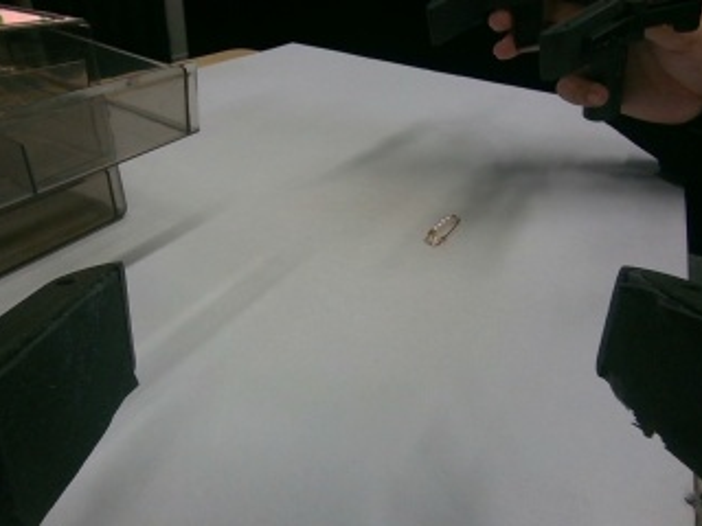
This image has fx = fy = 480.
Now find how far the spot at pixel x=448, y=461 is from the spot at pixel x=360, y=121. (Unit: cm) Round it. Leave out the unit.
35
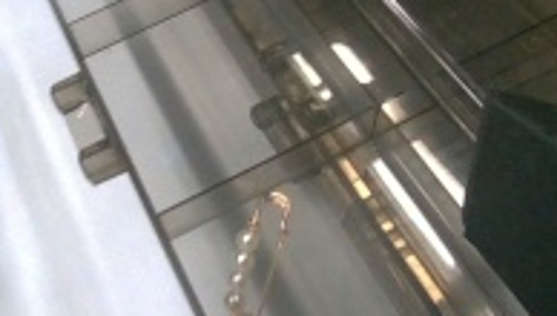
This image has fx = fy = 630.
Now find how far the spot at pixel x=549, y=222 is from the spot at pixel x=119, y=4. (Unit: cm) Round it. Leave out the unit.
14
